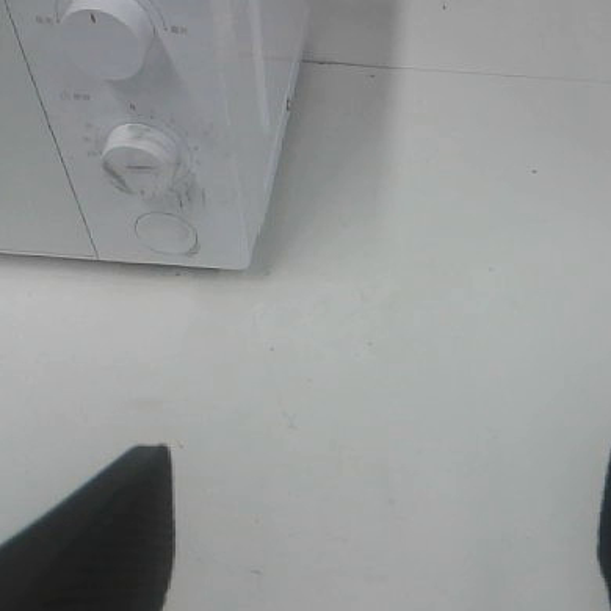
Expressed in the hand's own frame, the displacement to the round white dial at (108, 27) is 11.4 centimetres to the left, 5.9 centimetres up and 25.6 centimetres forward.
